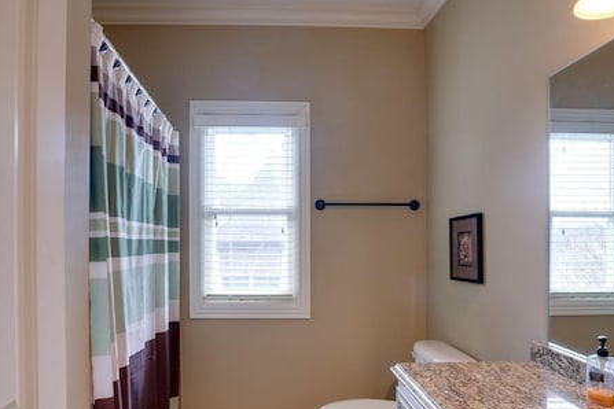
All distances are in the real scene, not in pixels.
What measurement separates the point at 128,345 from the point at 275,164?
1.43 meters

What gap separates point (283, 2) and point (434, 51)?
0.96 m

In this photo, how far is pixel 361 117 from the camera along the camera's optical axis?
278 cm

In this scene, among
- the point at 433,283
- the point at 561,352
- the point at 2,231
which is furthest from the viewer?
the point at 433,283

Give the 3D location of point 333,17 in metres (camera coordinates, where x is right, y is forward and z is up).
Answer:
(0.16, 2.74, 1.16)

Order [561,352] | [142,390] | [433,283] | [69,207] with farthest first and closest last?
[433,283]
[142,390]
[561,352]
[69,207]

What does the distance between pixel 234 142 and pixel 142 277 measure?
1122 millimetres

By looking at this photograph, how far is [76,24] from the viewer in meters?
1.29

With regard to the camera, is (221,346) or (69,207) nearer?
(69,207)

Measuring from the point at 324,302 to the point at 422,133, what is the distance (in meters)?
1.25

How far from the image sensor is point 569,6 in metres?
1.52

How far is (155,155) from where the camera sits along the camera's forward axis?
2195mm

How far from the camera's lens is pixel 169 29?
2.73m

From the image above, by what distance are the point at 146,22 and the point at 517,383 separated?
8.99ft

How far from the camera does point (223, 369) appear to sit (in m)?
2.63

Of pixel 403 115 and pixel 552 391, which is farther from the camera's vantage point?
pixel 403 115

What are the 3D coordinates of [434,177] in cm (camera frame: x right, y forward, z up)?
(78, 267, 16)

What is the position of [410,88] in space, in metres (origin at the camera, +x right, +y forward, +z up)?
(0.66, 2.82, 0.74)

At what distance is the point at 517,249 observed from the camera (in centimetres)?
177

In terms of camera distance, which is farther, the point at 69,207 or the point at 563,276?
the point at 563,276

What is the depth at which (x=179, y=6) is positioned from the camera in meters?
2.67

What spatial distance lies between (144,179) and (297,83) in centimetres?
122

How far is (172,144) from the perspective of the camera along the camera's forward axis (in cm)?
252
